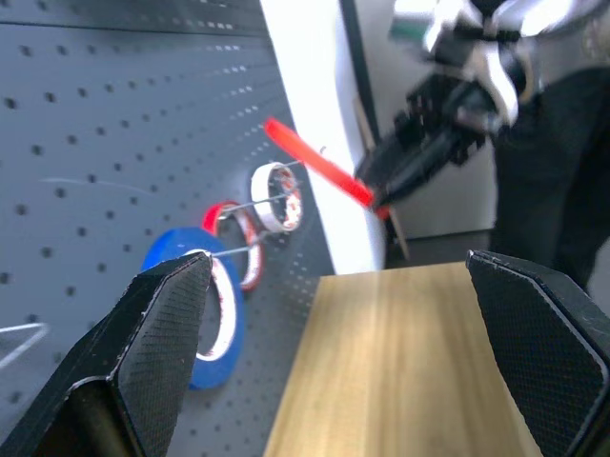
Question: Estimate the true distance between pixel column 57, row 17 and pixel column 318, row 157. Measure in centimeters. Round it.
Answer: 18 cm.

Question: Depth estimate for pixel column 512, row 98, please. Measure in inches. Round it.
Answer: 11 in.

